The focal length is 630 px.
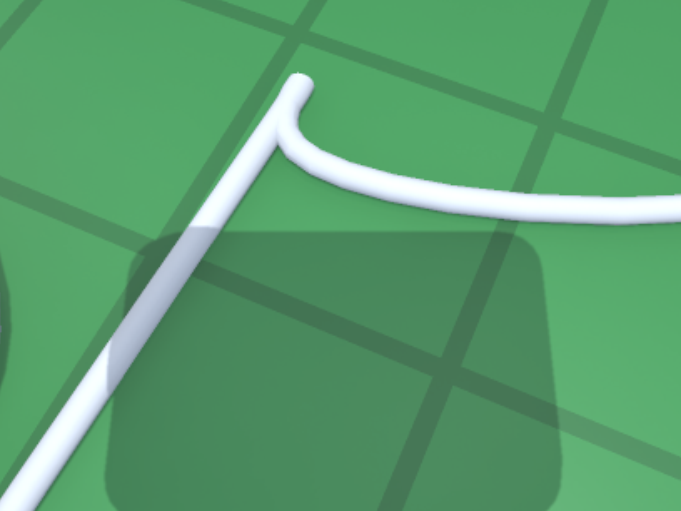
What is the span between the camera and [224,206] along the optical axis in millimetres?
123

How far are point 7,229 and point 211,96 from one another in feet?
0.159

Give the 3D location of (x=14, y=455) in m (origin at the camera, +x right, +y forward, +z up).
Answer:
(-0.055, 0.109, -0.034)

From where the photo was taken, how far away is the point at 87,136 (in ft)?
0.451

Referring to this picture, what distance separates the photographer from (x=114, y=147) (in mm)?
136

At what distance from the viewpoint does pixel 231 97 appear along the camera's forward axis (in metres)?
0.140

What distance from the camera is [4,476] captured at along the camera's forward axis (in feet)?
0.352

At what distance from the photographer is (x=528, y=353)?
111 mm

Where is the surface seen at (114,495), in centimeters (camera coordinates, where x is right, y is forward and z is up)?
(-3.7, 10.5, -4.0)

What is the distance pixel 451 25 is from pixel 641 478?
0.339 ft

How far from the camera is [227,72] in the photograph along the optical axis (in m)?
0.143

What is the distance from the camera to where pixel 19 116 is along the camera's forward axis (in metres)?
0.141

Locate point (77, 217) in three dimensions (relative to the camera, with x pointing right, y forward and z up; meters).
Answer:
(-0.051, 0.129, 0.007)

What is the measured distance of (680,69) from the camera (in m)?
0.137
